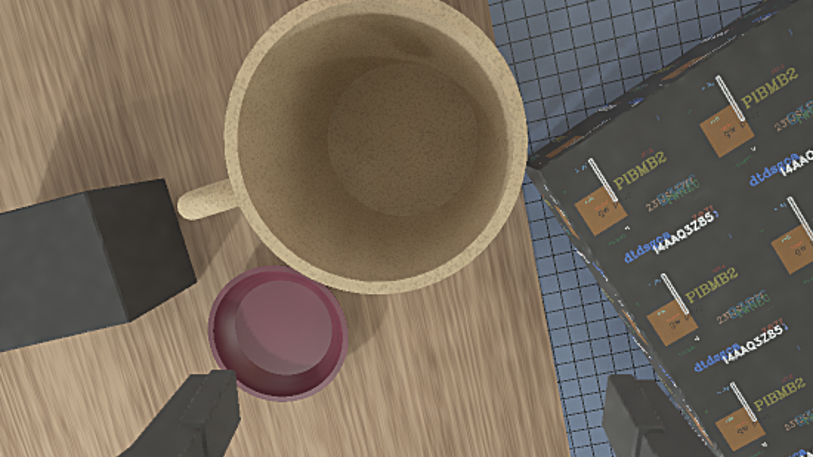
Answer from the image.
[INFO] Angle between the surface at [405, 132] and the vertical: 90°
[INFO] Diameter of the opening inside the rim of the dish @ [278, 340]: 6.4 centimeters
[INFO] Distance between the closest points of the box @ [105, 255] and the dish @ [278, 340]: 1.5 centimeters
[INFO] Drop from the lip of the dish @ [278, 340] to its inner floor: 1.0 centimeters
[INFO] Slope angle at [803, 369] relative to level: 0°
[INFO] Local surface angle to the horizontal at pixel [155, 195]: 90°
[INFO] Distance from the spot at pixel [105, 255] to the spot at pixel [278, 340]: 9.6 centimeters
